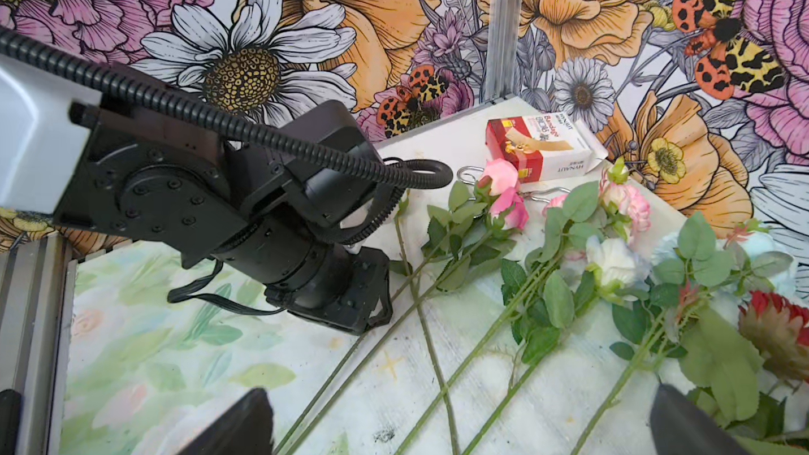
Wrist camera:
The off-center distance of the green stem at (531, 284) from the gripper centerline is 0.08 meters right.
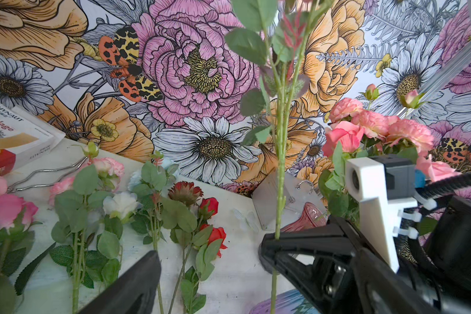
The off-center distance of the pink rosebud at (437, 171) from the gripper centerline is 0.26 meters right.
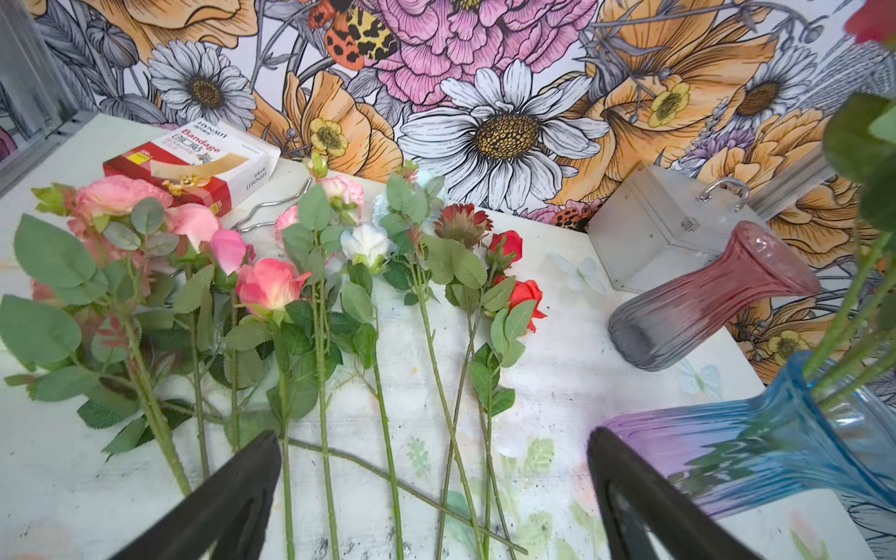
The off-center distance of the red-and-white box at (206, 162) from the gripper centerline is 0.28 meters left.
